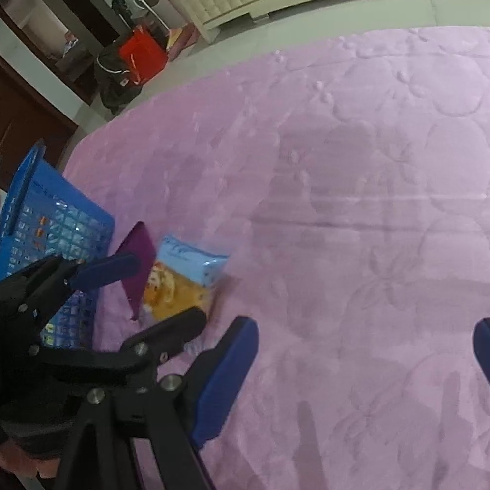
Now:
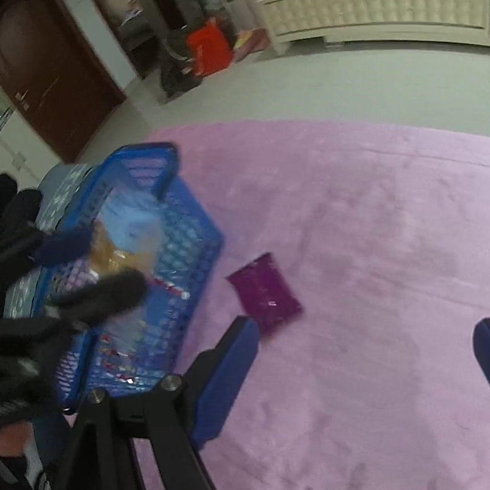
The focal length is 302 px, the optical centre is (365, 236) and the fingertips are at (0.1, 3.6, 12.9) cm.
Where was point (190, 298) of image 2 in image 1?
[87, 293]
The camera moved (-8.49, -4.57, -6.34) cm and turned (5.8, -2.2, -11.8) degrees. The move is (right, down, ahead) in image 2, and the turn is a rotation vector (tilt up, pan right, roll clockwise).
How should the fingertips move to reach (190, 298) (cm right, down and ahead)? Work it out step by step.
In image 1: (87, 293)
Lens distortion: too large to triangulate
Estimated depth ≈ 27.1 cm
Right of the camera ≈ -18.3 cm
Down from the camera ≈ 6.4 cm
From the fingertips = (right, down, depth) − fingertips = (-18.3, 6.4, 27.1) − (0.1, 3.6, 12.9) = (-18.4, 2.8, 14.2) cm
Would the fingertips close on that exact spot? no
